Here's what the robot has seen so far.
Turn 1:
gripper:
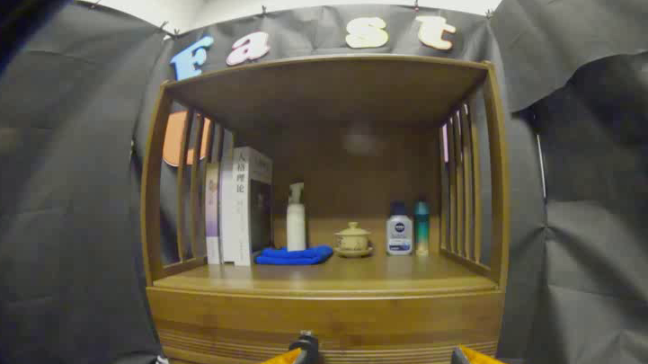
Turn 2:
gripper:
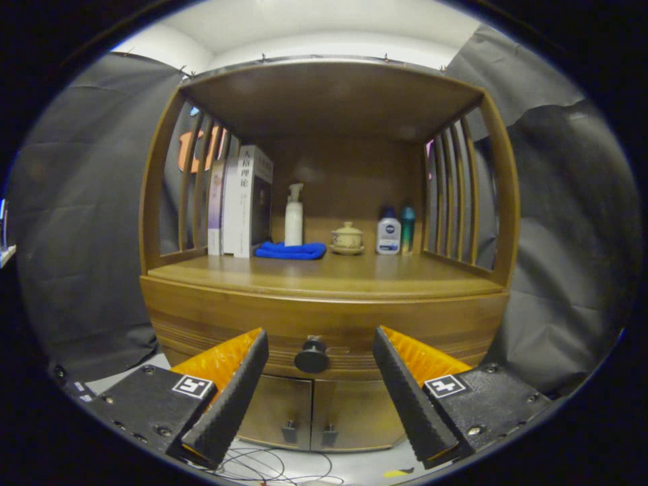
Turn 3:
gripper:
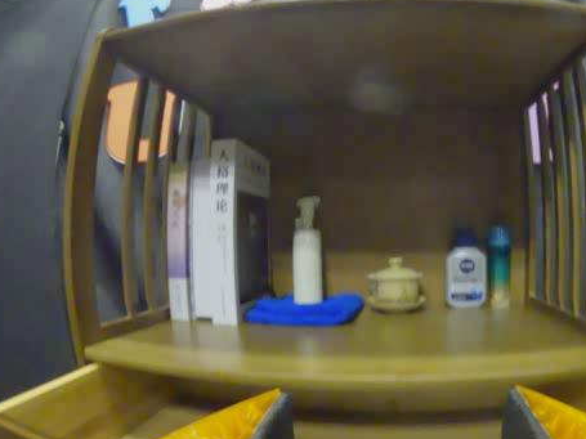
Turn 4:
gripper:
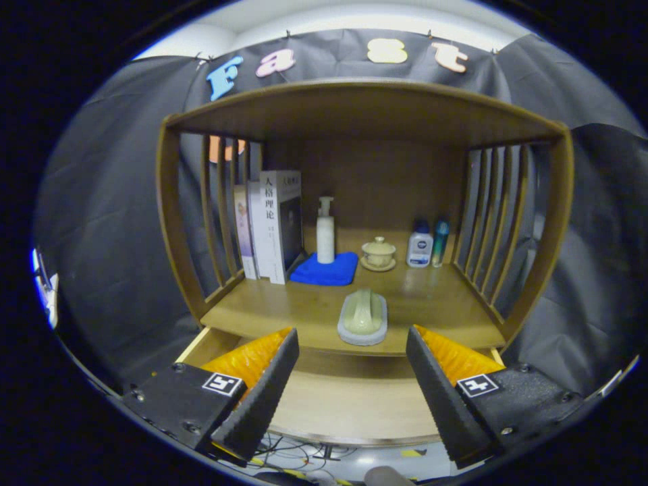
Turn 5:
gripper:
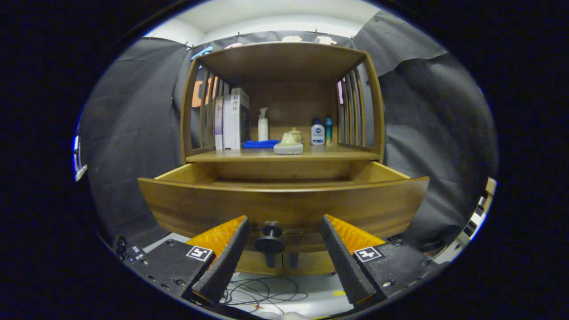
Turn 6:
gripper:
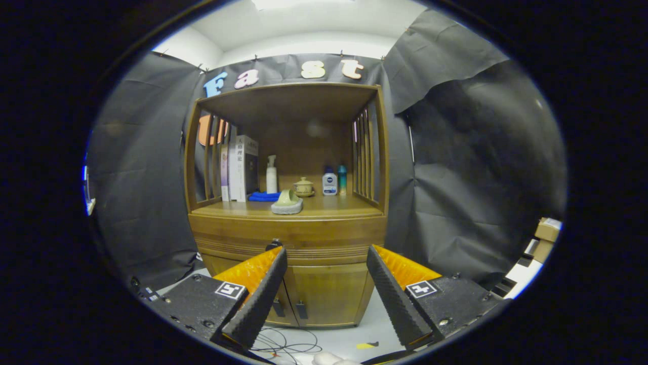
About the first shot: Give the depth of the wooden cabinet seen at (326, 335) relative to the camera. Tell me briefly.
33.1 cm.

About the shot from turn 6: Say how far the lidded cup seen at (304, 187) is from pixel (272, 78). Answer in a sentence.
That's roughly 97.5 cm.

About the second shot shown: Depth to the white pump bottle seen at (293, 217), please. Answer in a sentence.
That's 57.7 cm.

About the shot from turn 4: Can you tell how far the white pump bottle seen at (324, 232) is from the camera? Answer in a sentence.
The camera is 54.5 cm from the white pump bottle seen at (324, 232).

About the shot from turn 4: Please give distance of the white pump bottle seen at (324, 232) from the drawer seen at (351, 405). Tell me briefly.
Just about 44.4 cm.

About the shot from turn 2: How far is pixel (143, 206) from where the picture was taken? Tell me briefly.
Roughly 24.9 cm from the viewpoint.

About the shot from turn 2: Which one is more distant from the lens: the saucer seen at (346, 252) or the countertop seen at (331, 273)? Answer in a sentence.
The saucer is the more distant one.

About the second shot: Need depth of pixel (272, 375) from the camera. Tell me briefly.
Roughly 24.7 cm from the viewpoint.

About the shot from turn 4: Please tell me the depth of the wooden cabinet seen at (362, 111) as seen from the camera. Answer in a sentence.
I'd estimate 26.3 cm.

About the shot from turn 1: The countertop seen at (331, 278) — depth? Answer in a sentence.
It's roughly 44.1 cm from the lens.

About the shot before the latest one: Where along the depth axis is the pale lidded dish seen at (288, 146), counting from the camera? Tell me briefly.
About 34.2 cm from the camera.

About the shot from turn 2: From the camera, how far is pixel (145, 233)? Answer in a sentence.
It's roughly 26.1 cm from the lens.

